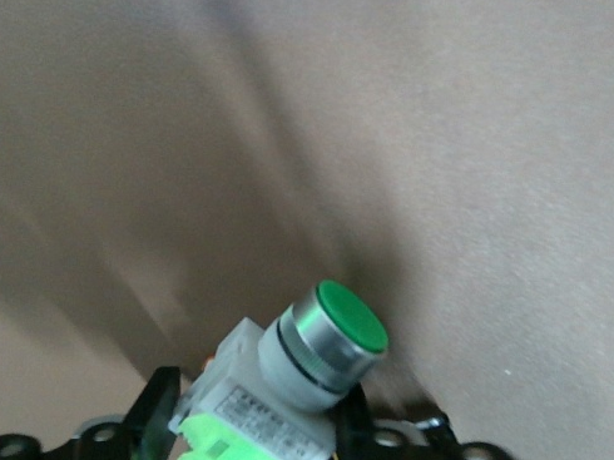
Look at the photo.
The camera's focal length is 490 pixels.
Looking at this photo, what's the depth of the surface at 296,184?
12.9 cm
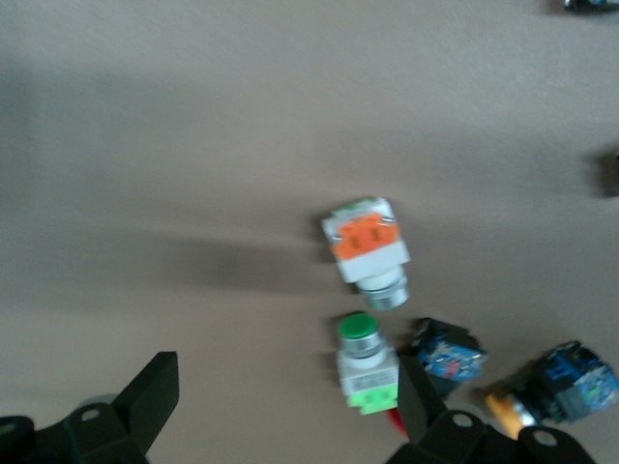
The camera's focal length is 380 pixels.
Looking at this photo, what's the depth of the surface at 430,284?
24.7 cm
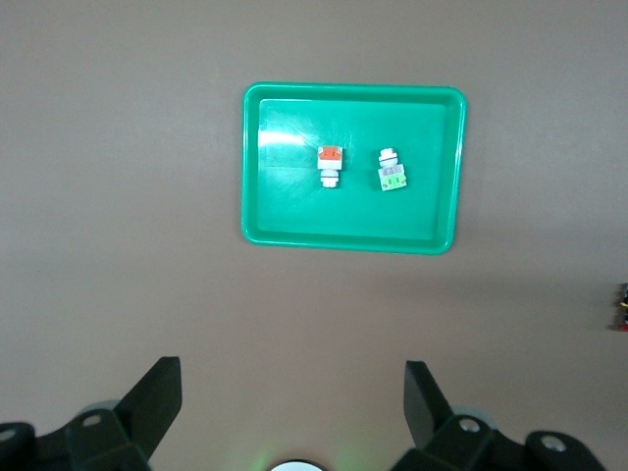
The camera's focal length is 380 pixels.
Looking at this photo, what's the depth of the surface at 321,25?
57.5 cm
